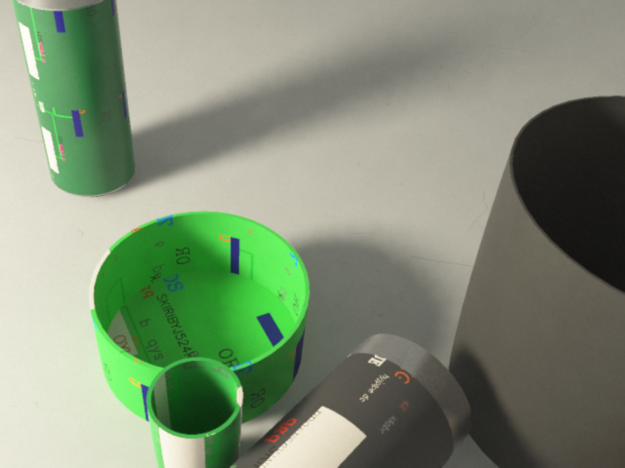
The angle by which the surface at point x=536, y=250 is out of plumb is 0 degrees.
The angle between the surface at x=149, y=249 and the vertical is 0 degrees.
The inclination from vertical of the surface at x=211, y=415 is 2 degrees.
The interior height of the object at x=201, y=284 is 4.4cm.
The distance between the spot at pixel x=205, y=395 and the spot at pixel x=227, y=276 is 11.2cm.
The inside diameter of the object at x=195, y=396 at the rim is 3.4cm.
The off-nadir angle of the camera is 46 degrees.
